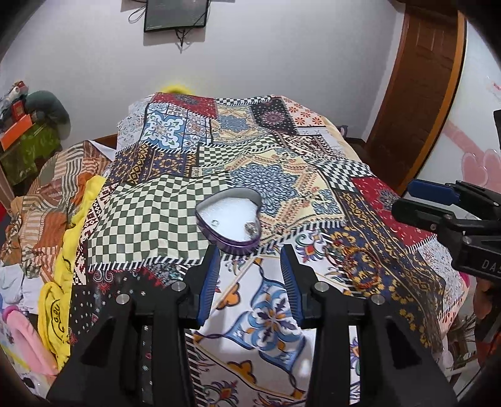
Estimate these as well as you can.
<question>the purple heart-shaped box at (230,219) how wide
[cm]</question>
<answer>Approximately 8.7cm.</answer>
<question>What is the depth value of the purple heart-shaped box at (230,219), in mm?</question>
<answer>Around 269mm.</answer>
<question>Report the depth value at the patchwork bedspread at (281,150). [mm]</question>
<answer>The camera is 419mm from the patchwork bedspread at (281,150).</answer>
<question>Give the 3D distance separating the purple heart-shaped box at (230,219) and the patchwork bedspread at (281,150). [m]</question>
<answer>Somewhere around 0.227m.</answer>
